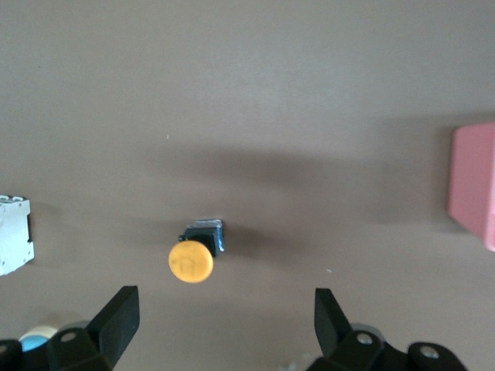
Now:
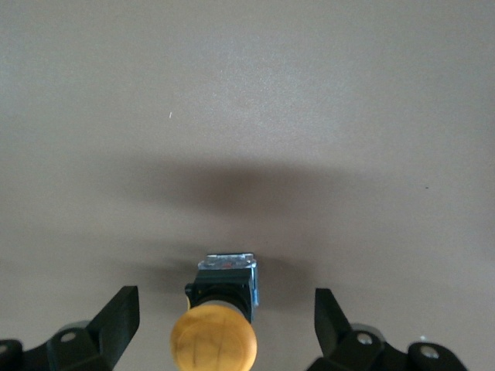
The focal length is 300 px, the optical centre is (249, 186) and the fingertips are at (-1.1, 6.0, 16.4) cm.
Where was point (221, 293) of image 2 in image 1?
[198, 238]
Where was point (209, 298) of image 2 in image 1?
[190, 240]
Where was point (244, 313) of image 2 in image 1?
[210, 250]
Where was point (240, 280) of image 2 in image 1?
[209, 233]
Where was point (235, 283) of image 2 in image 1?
[206, 234]
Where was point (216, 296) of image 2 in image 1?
[195, 240]
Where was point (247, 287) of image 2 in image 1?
[213, 237]
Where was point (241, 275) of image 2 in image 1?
[210, 230]
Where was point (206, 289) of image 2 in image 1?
[189, 237]
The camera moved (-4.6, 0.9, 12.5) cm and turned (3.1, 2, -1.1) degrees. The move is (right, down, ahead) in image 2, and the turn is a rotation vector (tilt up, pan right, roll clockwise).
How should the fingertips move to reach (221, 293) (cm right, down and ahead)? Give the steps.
Match in image 1: (198, 238)
Lens distortion: small
Corrected for the turn = (198, 238) rotated by (-3.1, -2, 1.1) degrees = (185, 254)
Disparity in y = 254 - 293 = -39 px
Pixels from centre = 254 - 186 = 68 px
Depth = (focal length × move down - pixels from centre × move ahead) / disparity = (300 × 0.9 - 68 × 12.5) / (-39) = (270 - 850) / (-39) = -580 / (-39) = 14.9 cm
Right of the camera = (x - centre x) × depth / focal length = (221 - 249) × 14.9 / 300 = -1.4 cm
Down from the camera = (y - centre y) × depth / focal length = (293 - 186) × 14.9 / 300 = 5.3 cm
From the fingertips = (right, down, depth) - fingertips = (-1.4, 5.3, 14.9) - (-1.1, 6.0, 16.4) = (-0.3, -0.7, -1.5) cm
Between the fingers? yes
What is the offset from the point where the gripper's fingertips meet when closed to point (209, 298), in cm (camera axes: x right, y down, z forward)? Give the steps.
Match in image 1: (190, 240)
Lens distortion: small
Corrected for the turn = (190, 240) rotated by (-3.1, -2, 1.1) degrees = (177, 256)
Disparity in y = 256 - 298 = -42 px
Pixels from centre = 256 - 186 = 70 px
Depth = (focal length × move down - pixels from centre × move ahead) / disparity = (300 × 0.9 - 70 × 12.5) / (-42) = (270 - 875) / (-42) = -605 / (-42) = 14.4 cm
Right of the camera = (x - centre x) × depth / focal length = (209 - 249) × 14.4 / 300 = -1.9 cm
Down from the camera = (y - centre y) × depth / focal length = (298 - 186) × 14.4 / 300 = 5.4 cm
From the fingertips = (right, down, depth) - fingertips = (-1.9, 5.4, 14.4) - (-1.1, 6.0, 16.4) = (-0.8, -0.6, -2.0) cm
Between the fingers? yes
